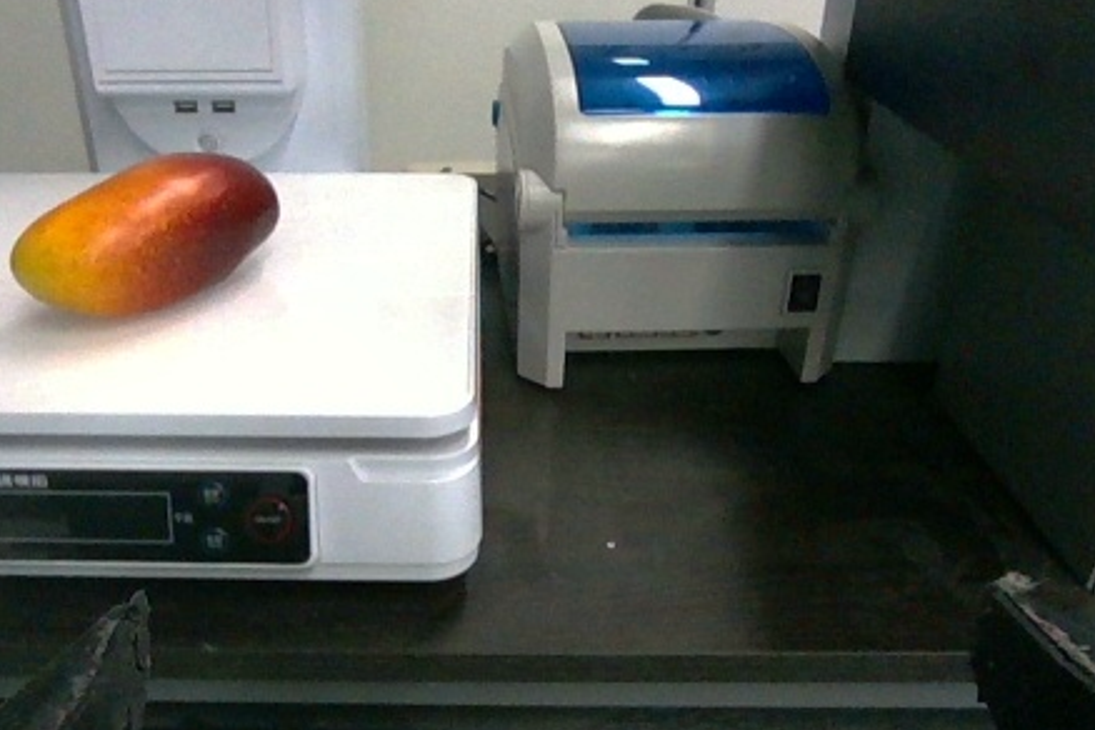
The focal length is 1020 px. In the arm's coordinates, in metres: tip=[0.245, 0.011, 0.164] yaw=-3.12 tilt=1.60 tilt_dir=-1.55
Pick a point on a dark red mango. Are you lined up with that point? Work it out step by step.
Dark red mango: pixel (143, 233)
Where the gripper would land if lowered straight down: below the picture
Gap right in the picture ≈ -0.138 m
Gap up in the picture ≈ 0.311 m
Picture right, in the arm's axes = (cos(yaw), sin(yaw)) = (cos(-3.12), sin(-3.12)) = (-1.000, -0.022)
Picture up, in the arm's axes = (-sin(yaw), cos(yaw)) = (0.022, -1.000)
Move = gap right * picture right + gap up * picture up = -0.138 * (-1.000, -0.022) + 0.311 * (0.022, -1.000) = (0.145, -0.308) m
New position = tip + move = (0.245, 0.011) + (0.145, -0.308) = (0.390, -0.297) m
Length of the move = sqrt(0.145^2 + (-0.308)^2) = 0.340 m
Lined up (within 0.02 m)? 0.340 >= 0.02, so no
